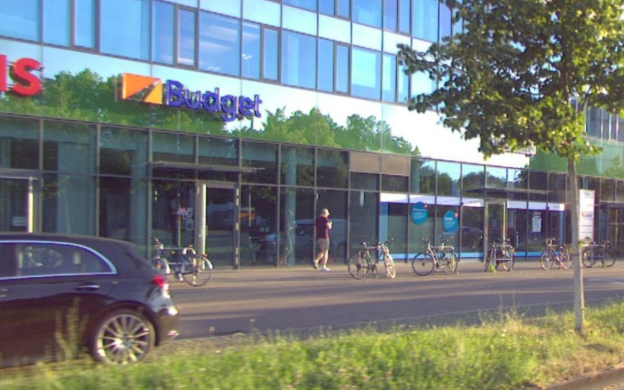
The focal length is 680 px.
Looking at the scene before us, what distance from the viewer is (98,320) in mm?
7308

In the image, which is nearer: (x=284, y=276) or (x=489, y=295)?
(x=489, y=295)

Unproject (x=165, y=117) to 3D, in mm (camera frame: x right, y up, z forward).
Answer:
(-3960, 2015, 19641)

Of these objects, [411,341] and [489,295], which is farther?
[489,295]

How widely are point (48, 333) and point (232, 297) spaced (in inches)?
288

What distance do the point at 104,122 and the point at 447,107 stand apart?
12668 millimetres

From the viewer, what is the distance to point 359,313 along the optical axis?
12.2 metres

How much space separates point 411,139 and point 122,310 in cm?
1828

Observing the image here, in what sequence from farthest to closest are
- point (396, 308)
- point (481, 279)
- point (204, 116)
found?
point (204, 116)
point (481, 279)
point (396, 308)

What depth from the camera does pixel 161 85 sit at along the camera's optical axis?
63.3 feet

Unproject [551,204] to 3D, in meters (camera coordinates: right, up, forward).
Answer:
(10.49, -0.39, 28.86)

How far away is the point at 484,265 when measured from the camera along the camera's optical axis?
2366 cm

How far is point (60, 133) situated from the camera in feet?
100

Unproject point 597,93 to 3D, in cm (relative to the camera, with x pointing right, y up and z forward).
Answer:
(355, 123, 819)

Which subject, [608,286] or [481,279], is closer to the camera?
[608,286]

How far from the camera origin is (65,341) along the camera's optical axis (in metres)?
7.09

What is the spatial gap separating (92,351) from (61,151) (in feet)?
77.8

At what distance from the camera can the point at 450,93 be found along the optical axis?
29.9 ft

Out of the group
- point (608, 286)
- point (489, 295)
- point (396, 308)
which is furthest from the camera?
point (608, 286)

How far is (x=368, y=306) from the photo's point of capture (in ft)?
43.3

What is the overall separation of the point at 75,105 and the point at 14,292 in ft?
40.3

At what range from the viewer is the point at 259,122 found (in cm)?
2120

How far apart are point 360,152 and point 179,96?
6545 millimetres
